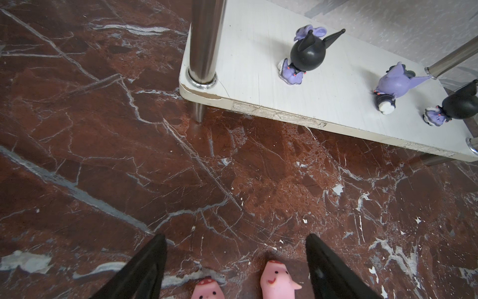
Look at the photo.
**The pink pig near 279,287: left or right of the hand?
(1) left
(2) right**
2

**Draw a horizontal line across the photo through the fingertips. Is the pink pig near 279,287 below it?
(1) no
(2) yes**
2

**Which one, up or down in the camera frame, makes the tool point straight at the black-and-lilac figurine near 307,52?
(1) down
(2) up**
2

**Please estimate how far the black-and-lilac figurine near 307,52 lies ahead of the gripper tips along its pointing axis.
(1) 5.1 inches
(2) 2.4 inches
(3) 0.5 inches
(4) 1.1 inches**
1

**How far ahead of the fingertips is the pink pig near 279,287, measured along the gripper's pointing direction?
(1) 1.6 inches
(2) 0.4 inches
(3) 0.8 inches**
3

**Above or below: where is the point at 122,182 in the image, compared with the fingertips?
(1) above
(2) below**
1

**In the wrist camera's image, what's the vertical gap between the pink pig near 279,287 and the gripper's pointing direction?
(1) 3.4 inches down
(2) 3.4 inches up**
1

